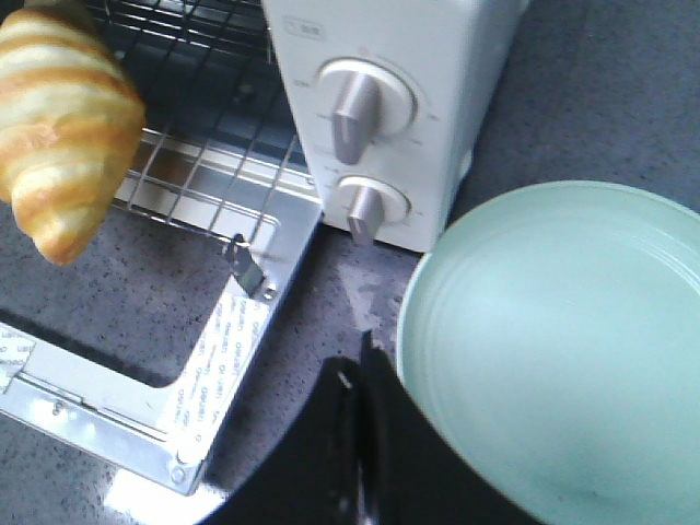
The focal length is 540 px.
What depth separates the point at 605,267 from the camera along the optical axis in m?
0.30

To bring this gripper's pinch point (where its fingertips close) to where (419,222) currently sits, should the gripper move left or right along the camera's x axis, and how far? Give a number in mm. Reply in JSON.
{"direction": "right", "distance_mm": 32}

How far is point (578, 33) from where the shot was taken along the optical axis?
38.0 centimetres

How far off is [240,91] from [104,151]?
0.12 metres

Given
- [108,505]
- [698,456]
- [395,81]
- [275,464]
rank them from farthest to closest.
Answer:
[108,505], [698,456], [395,81], [275,464]

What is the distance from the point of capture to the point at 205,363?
272 millimetres

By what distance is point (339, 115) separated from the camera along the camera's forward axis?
0.17 m

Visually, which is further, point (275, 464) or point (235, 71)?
point (235, 71)

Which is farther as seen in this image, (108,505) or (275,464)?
(108,505)

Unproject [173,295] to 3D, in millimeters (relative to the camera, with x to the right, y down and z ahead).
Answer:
(-105, 28, 327)

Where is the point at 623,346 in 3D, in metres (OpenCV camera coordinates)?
(0.147, 0.051, 0.289)

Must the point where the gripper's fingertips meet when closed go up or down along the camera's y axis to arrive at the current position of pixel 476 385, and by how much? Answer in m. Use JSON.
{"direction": "down", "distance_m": 0.040}

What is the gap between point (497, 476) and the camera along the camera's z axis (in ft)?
0.88

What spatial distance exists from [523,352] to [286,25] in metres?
0.21

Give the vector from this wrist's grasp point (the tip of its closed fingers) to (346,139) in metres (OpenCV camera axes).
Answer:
(-0.003, -0.069, 0.063)

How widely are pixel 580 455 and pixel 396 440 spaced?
0.761 feet

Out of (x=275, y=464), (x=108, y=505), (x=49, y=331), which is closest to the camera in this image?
(x=275, y=464)

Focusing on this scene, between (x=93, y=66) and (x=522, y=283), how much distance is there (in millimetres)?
246

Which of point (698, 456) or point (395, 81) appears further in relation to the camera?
point (698, 456)

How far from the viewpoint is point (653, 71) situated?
0.36 metres

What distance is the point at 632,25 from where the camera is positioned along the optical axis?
379 mm

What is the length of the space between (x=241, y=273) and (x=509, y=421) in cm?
15.7

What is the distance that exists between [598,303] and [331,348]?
15.0cm

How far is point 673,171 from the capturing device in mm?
332

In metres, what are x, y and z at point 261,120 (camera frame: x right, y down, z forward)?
(-0.052, -0.079, 0.329)

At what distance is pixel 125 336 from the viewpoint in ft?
1.05

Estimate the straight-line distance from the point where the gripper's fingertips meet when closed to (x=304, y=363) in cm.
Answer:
19.3
